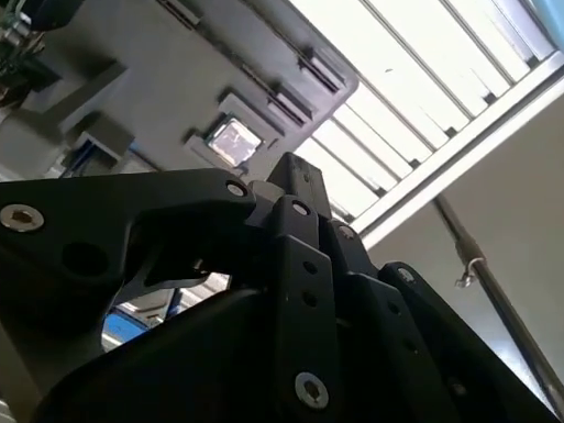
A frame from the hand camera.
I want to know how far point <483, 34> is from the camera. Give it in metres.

0.323 m

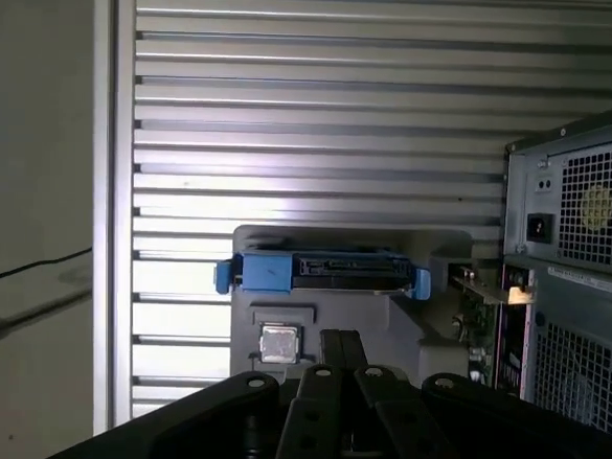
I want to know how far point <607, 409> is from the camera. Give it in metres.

0.240 m

